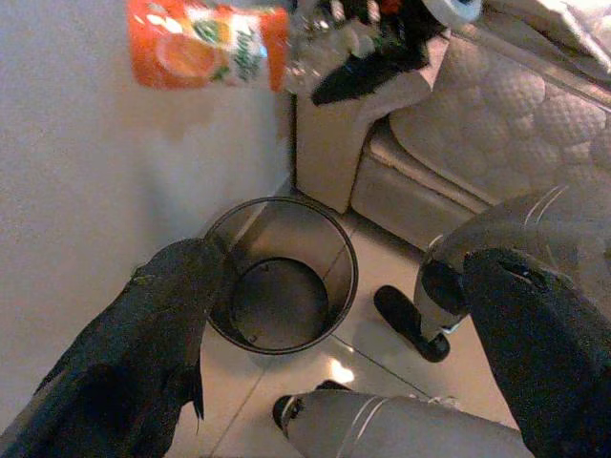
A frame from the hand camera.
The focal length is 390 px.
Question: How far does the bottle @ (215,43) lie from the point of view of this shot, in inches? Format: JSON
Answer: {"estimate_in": 11}

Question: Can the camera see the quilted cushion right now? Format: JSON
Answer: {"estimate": true}

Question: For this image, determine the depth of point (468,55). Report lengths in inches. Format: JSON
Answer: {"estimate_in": 19}

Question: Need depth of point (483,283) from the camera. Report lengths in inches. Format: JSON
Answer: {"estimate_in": 4}

